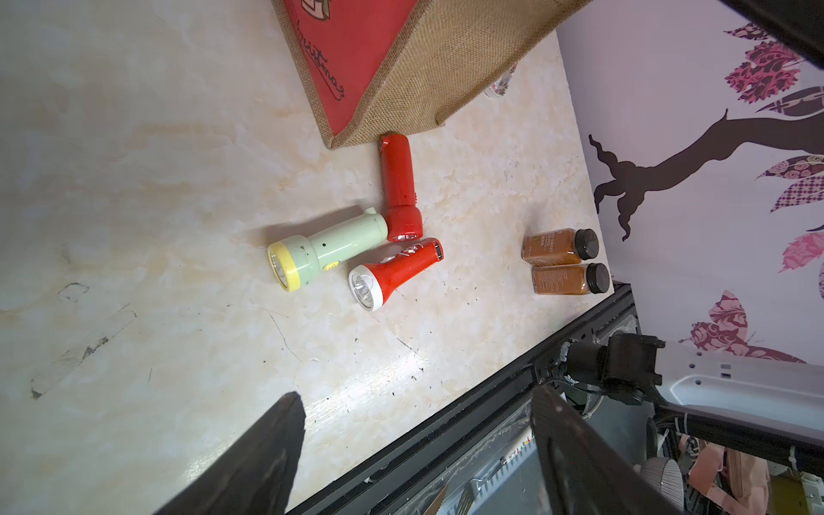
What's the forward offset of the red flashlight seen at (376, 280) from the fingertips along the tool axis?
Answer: 186 millimeters
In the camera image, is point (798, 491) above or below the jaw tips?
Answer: below
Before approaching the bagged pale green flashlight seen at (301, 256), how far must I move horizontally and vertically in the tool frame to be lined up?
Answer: 102 millimeters to the left / 35 millimeters down
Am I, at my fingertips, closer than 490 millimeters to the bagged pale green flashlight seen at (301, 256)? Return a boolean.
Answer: true
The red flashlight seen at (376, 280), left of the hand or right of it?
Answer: left
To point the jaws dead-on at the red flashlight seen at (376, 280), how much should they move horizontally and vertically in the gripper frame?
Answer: 40 millimeters to the left / 72 millimeters down
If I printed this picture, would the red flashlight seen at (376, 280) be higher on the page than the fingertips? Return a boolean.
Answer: true
